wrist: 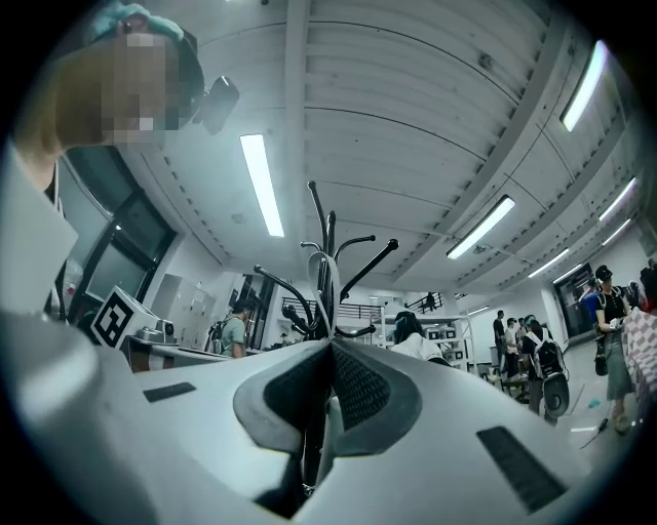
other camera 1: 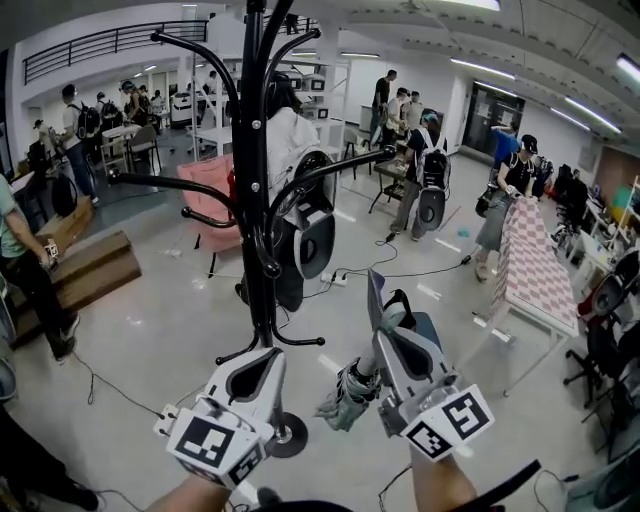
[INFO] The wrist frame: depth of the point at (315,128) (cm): 108
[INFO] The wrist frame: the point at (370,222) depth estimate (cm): 198
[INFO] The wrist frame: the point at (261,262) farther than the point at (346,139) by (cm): 192
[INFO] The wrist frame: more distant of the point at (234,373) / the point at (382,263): point at (382,263)
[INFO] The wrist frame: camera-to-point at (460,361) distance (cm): 207
